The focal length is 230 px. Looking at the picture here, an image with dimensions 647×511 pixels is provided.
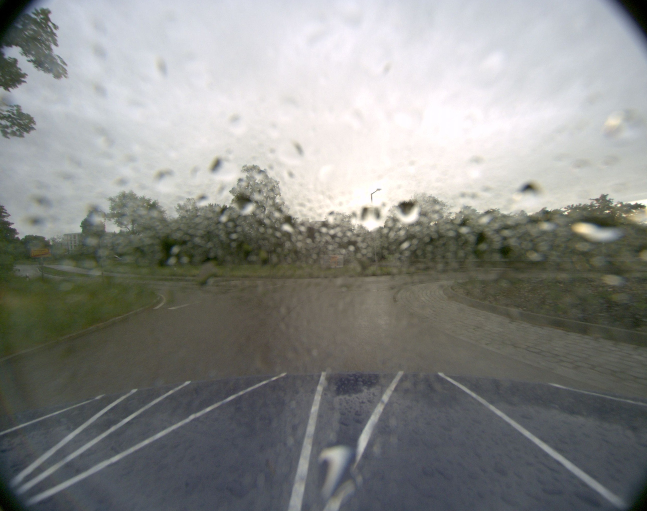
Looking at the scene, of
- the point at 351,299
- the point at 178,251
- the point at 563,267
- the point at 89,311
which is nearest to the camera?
the point at 89,311

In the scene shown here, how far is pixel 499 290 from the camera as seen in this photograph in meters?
8.72

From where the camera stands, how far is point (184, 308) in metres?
8.36

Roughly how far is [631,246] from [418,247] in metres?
27.8

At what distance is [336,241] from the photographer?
71.0 m

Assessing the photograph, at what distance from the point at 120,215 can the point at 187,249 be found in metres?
39.1

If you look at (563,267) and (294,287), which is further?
(563,267)

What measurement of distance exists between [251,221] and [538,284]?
156ft

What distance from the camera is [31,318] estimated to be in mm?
5707

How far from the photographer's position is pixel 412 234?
47835 mm

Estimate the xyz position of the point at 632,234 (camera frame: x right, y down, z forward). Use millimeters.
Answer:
(34889, -2712, 25767)

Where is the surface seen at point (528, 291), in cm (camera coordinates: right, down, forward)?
(720, 116, 804)

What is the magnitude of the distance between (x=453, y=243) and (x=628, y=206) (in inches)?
793

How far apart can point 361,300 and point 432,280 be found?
9742mm

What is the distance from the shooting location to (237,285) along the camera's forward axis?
15.1 metres

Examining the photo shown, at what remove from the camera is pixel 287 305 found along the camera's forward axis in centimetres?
857

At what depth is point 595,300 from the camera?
617cm

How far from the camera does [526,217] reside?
29.5 m

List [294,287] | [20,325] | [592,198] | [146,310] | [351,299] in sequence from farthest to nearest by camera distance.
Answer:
[592,198], [294,287], [351,299], [146,310], [20,325]

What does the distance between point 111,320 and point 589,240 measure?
1511 inches

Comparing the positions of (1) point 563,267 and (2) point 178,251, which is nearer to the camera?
(1) point 563,267

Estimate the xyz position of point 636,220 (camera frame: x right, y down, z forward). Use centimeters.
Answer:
(3591, -426, 2619)

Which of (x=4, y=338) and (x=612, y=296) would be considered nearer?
(x=4, y=338)
